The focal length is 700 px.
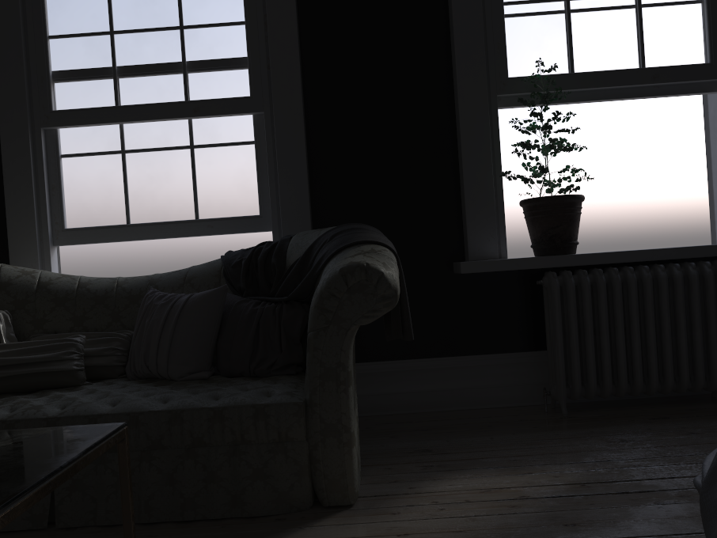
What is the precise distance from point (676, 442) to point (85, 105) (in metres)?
3.76

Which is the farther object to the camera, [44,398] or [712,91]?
[712,91]

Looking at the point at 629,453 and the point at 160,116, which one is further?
the point at 160,116

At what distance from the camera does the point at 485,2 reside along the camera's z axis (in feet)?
14.0

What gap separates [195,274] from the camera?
3745 millimetres

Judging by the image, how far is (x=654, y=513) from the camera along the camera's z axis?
8.02 feet

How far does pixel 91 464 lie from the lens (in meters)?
2.71

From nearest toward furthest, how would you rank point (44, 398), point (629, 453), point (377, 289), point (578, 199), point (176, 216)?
point (377, 289), point (44, 398), point (629, 453), point (578, 199), point (176, 216)

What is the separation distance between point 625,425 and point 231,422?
2153 mm

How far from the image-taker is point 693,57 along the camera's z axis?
4289 mm

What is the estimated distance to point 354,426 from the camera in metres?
2.78

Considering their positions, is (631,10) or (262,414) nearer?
(262,414)

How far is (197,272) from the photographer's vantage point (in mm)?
3752

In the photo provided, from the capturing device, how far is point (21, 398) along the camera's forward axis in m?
3.03

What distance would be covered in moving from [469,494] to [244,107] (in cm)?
264

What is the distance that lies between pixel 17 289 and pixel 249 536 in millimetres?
2047

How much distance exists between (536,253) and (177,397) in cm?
232

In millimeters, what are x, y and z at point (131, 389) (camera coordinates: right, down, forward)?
(-1010, 537, 3099)

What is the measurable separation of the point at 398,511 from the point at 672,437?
1.58 metres

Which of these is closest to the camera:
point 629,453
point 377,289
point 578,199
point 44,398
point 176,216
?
point 377,289

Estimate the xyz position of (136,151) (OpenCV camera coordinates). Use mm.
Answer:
(-1372, -726, 4320)

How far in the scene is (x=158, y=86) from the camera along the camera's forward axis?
427cm

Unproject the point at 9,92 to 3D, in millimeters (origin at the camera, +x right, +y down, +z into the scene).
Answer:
(-2111, -1069, 4213)
